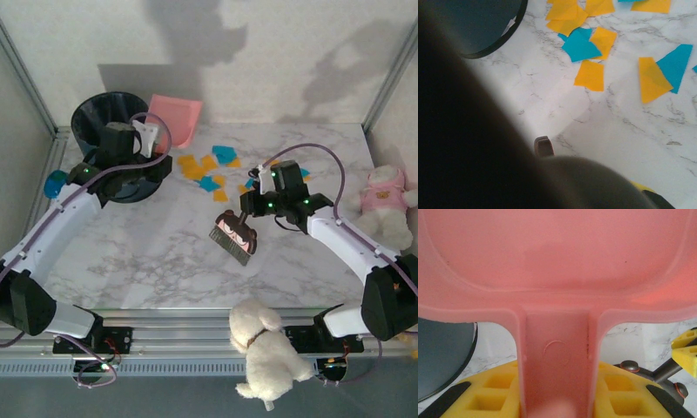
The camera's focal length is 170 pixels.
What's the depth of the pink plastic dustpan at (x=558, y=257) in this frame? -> about 8.4 centimeters
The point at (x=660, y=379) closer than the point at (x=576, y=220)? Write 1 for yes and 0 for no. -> 0
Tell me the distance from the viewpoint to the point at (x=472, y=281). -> about 8.6 centimeters
